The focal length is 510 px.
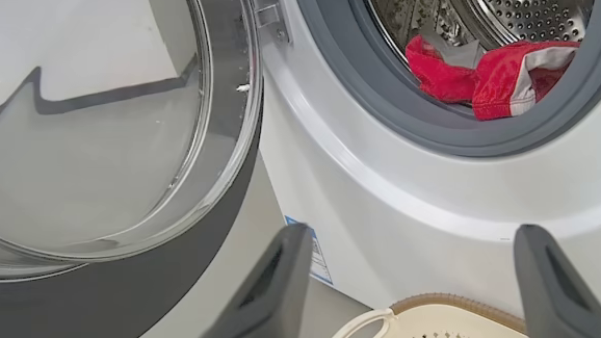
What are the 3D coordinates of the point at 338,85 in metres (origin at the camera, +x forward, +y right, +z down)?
(0.555, 0.040, -0.089)

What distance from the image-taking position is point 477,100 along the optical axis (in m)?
0.478

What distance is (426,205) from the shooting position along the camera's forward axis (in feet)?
1.727

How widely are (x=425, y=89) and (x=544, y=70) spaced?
129mm

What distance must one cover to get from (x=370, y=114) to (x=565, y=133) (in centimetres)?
21.0

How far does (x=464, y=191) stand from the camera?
480mm

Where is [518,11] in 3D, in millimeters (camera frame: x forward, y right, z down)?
(745, 328, -240)

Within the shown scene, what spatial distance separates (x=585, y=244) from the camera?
1.227 feet

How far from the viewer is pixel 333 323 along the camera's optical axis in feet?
2.423

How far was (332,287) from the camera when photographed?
771mm

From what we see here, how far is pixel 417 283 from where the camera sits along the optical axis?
58.6 cm

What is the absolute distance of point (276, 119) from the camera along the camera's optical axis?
64.4 centimetres

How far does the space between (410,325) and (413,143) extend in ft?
0.664

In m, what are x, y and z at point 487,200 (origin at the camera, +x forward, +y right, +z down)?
(0.462, 0.175, 0.029)

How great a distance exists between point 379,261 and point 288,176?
16.6cm

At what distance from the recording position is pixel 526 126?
388 millimetres
